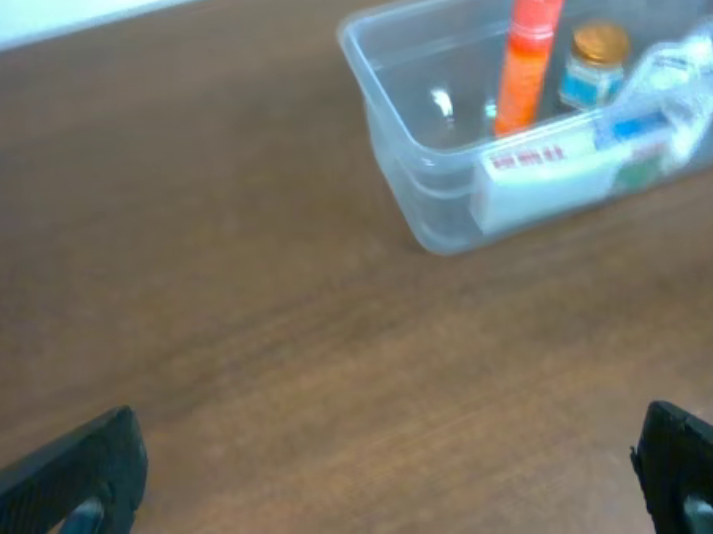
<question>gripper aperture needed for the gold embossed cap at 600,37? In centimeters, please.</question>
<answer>4.0 centimetres.</answer>
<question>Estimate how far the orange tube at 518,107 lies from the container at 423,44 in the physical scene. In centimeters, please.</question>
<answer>7.7 centimetres.</answer>
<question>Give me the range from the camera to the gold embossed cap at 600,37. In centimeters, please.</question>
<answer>36.5 centimetres.</answer>
